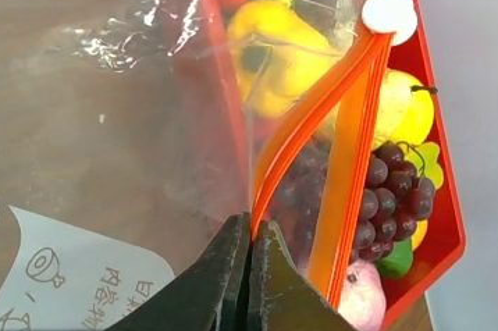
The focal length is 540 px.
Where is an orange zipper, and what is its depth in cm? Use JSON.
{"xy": [345, 156], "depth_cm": 16.1}
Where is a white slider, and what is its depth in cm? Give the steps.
Position in the image: (388, 10)
Edge pixels: (367, 28), (412, 5)
Span in the image = √((412 - 367)² + (28 - 5)²) = 51 px
Physical span ≈ 1.6 cm
Depth = focal length × physical span / span in the image = 540 × 1.6 / 51 = 16.9 cm
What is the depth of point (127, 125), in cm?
37.4
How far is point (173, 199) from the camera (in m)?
0.38
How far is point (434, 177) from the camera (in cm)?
52.2
